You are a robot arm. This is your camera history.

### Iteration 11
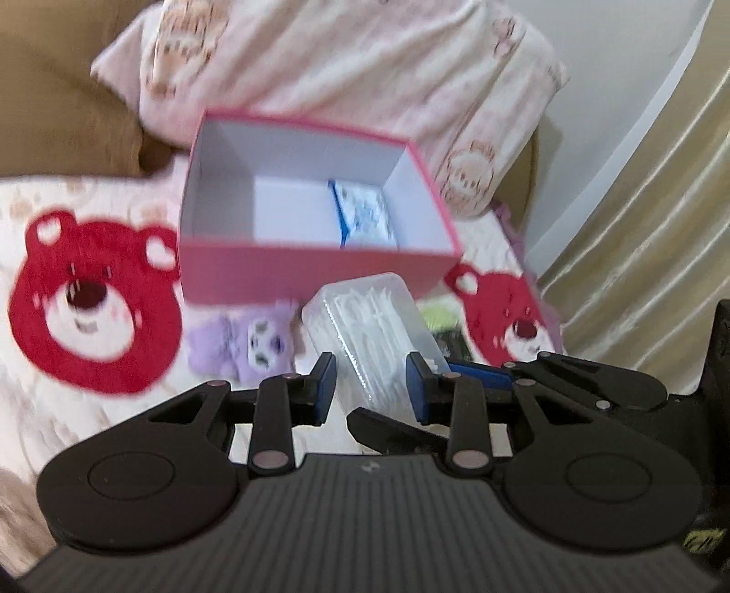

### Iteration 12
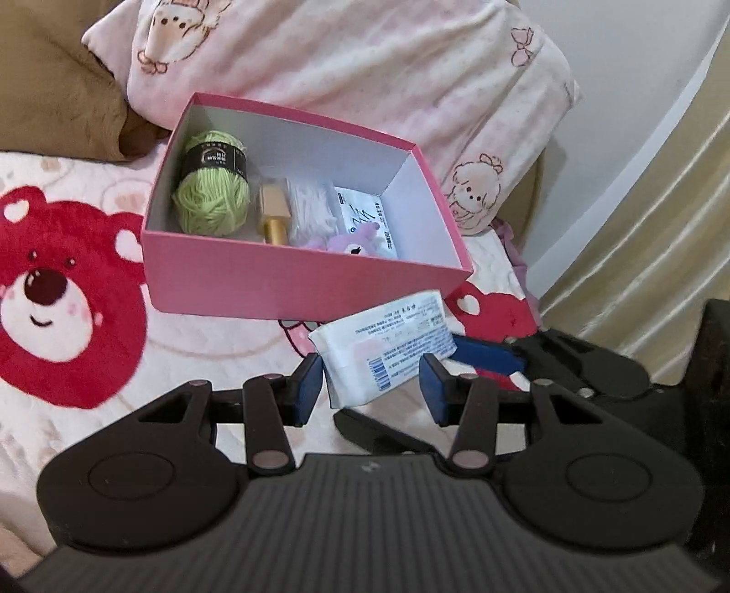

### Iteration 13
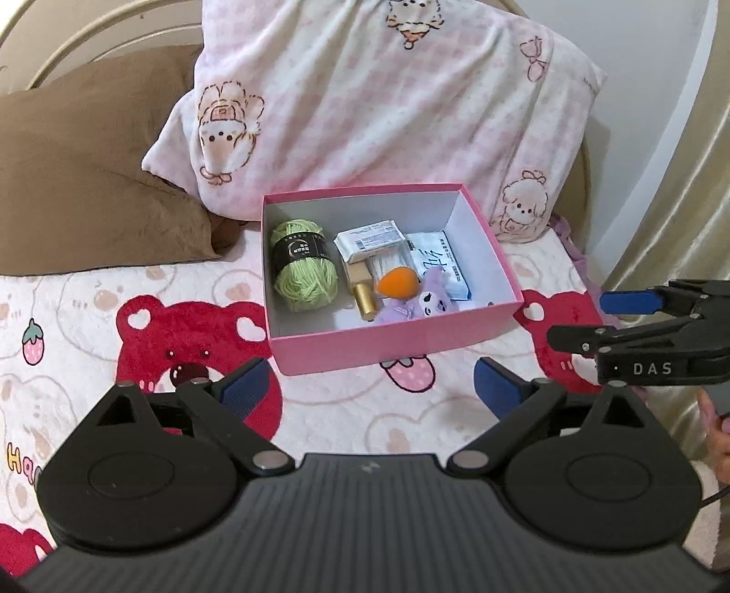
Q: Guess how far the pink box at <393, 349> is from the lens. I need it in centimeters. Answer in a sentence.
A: The pink box at <393, 349> lies at roughly 38.8 cm from the camera.
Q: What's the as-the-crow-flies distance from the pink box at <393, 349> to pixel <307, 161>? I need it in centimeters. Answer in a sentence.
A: distance from the pink box at <393, 349> to pixel <307, 161> is roughly 27.0 cm
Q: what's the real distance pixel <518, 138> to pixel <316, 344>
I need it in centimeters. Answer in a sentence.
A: Pixel <518, 138> and pixel <316, 344> sit about 41.7 cm from each other.
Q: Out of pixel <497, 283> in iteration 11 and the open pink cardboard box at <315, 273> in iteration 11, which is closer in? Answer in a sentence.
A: In the comparison between pixel <497, 283> in iteration 11 and the open pink cardboard box at <315, 273> in iteration 11, the closer to the camera is the open pink cardboard box at <315, 273> in iteration 11.
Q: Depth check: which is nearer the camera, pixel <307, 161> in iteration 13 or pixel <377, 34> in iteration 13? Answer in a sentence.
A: Of pixel <307, 161> in iteration 13 and pixel <377, 34> in iteration 13, the shallower in depth is pixel <377, 34> in iteration 13.
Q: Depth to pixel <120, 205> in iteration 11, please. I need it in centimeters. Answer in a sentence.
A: The camera depth at pixel <120, 205> in iteration 11 is 33.6 cm.
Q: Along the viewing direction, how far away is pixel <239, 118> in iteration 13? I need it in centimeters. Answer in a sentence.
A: Looking through the camera, pixel <239, 118> in iteration 13 is about 37.6 cm away.
